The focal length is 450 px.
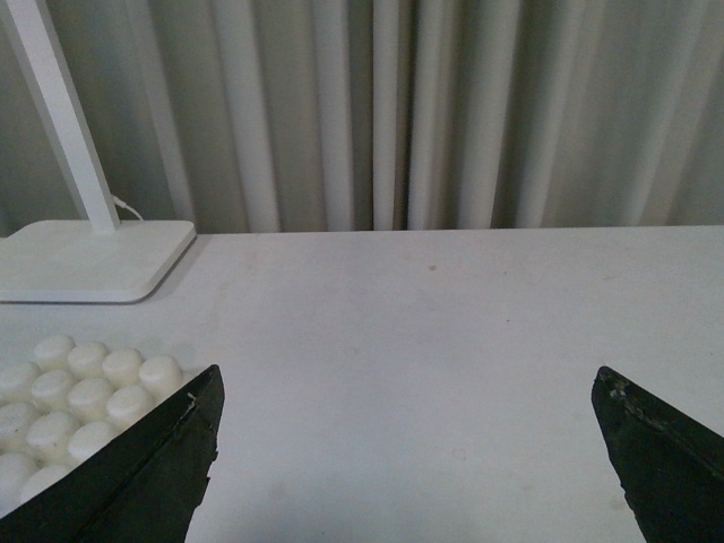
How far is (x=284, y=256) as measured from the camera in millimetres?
531

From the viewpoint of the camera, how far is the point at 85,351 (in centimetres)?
34.4

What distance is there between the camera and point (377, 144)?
1.825 feet

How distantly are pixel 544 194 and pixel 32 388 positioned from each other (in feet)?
1.851

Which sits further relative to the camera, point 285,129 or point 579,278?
point 285,129

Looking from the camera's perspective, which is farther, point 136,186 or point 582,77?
point 136,186

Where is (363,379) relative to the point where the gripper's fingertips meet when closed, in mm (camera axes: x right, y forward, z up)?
(-7, 255, -58)

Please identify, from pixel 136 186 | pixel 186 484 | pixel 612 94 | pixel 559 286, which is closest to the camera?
pixel 186 484

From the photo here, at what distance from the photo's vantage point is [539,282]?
47.9cm

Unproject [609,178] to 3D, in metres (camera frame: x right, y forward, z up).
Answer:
(0.338, 0.612, 0.135)

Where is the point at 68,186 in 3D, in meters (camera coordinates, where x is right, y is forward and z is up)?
(-0.392, 0.595, 0.121)

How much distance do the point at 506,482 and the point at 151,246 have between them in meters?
0.443

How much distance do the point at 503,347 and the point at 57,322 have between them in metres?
0.412

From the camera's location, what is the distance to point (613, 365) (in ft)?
1.207

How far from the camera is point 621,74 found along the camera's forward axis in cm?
54.5

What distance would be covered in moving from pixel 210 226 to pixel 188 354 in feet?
1.002

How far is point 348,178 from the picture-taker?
23.04 inches

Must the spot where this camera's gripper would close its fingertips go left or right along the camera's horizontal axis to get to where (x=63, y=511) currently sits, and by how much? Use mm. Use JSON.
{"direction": "left", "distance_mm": 48}

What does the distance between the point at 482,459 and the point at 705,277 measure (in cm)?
37.5

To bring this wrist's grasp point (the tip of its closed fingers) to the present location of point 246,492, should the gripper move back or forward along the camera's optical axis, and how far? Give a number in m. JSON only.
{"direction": "forward", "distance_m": 0.172}

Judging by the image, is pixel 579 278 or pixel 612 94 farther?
pixel 612 94

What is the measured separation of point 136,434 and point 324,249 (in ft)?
1.568

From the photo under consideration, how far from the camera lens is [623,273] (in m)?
0.496

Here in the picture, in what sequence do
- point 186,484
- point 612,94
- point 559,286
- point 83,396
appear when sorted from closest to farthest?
point 186,484 < point 83,396 < point 559,286 < point 612,94

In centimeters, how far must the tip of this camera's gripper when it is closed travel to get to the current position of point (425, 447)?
22.2

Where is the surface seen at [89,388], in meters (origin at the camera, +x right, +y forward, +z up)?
(-0.187, 0.307, -0.077)

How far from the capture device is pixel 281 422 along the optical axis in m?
0.319
